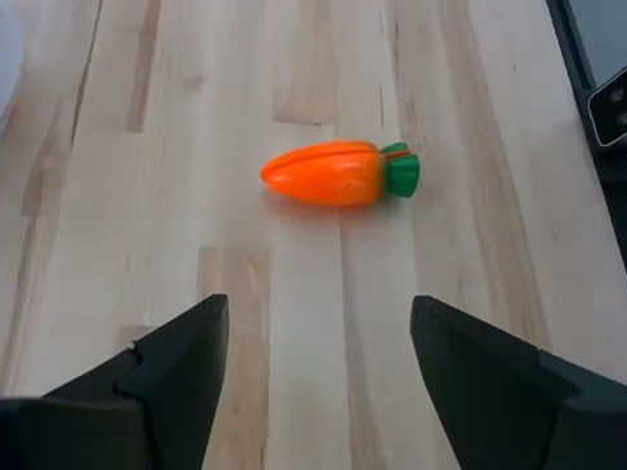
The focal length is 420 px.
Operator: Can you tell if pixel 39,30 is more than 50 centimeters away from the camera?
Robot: No.
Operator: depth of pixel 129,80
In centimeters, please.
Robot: 28.6 centimeters.
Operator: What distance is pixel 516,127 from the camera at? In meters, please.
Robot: 0.316 meters.
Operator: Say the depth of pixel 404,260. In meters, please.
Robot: 0.266 meters.
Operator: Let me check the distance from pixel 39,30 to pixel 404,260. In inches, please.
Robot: 11.9 inches.
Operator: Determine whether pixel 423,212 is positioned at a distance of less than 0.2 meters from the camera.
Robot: No.
